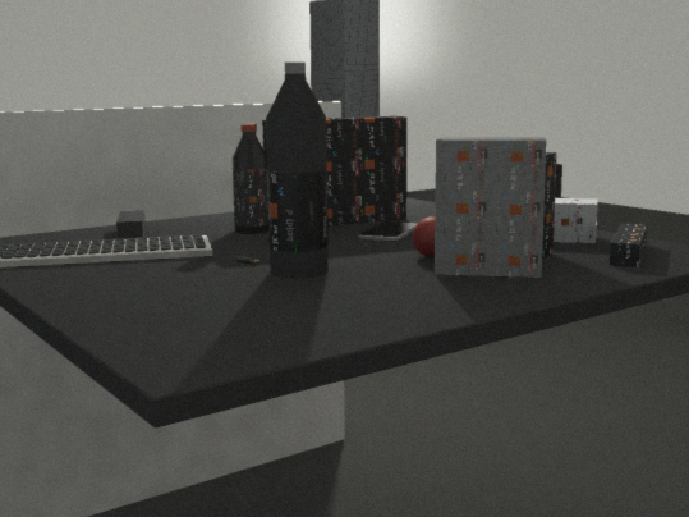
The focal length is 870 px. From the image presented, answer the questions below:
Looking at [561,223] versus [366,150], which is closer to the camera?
[561,223]

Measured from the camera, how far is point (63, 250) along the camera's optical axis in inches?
56.04

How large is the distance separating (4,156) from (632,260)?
4.173 ft

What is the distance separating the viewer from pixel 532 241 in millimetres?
1260

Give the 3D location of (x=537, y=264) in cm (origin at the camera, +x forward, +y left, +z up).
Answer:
(126.5, -28.0, -0.8)

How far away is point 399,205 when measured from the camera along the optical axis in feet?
5.83

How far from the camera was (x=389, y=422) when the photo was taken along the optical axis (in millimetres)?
2603

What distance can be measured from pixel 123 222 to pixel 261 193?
0.26 meters

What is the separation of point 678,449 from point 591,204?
3.901 feet

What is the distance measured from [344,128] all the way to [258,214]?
24.2 cm

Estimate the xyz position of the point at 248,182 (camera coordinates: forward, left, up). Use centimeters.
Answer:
(162.3, 17.8, 14.2)

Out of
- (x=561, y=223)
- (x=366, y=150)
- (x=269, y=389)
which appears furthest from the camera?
(x=366, y=150)

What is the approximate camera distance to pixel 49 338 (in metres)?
1.07

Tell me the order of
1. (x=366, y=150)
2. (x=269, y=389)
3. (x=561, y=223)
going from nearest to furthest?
(x=269, y=389)
(x=561, y=223)
(x=366, y=150)

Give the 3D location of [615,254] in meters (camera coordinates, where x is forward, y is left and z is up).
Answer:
(1.339, -0.416, 0.007)

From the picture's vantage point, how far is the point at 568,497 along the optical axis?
213.8 centimetres

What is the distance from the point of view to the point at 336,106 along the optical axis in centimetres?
229.0

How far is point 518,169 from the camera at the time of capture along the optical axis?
48.92 inches

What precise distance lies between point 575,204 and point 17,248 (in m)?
0.95

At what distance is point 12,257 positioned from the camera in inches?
54.38

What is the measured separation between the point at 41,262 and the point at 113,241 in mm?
150

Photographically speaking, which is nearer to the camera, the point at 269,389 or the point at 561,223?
the point at 269,389
